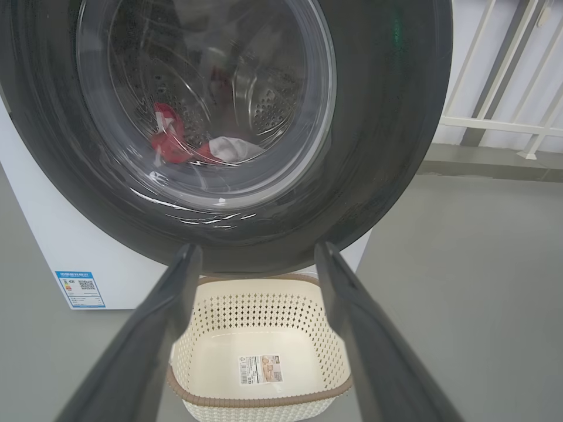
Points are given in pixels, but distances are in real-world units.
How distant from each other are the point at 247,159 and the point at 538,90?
5.223ft

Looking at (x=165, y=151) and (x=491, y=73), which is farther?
(x=491, y=73)

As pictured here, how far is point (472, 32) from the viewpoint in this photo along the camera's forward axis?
121.5cm

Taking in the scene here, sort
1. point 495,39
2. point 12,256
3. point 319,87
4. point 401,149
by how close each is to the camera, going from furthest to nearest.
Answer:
point 495,39
point 12,256
point 319,87
point 401,149

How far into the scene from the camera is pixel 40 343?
512 mm

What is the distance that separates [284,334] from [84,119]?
0.524 metres

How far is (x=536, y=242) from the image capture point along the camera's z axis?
976 mm

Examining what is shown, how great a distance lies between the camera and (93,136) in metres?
0.354

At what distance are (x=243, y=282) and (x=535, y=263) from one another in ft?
2.940

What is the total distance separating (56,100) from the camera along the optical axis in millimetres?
319

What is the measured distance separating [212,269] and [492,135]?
1.734 m

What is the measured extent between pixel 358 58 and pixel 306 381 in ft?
1.732

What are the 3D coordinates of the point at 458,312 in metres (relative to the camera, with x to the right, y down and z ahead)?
(0.420, 0.241, 0.704)

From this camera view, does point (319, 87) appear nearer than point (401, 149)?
No

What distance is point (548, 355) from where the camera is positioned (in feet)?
2.071

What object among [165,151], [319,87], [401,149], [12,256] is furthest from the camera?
[12,256]

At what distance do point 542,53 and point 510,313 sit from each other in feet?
4.107

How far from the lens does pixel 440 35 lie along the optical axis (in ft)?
0.774

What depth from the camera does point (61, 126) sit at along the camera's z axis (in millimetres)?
330

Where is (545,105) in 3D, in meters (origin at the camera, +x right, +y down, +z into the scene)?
(1.261, -0.504, 1.393)

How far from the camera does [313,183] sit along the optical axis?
15.62 inches

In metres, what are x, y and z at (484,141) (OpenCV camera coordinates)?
(1.074, -0.367, 1.559)

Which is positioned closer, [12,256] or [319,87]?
[319,87]
